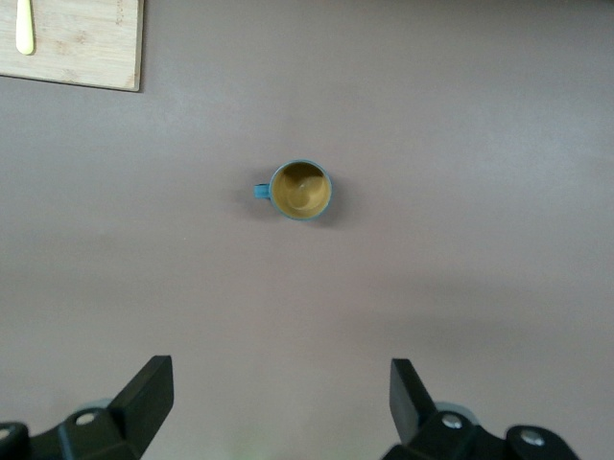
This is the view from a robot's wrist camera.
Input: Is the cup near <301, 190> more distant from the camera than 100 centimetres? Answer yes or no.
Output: No.
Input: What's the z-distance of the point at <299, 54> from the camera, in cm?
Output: 55.4 centimetres.
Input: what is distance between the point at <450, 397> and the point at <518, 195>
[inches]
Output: 14.2 inches.
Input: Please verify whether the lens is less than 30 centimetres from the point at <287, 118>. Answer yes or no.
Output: No.
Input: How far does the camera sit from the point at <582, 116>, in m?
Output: 0.564 metres.
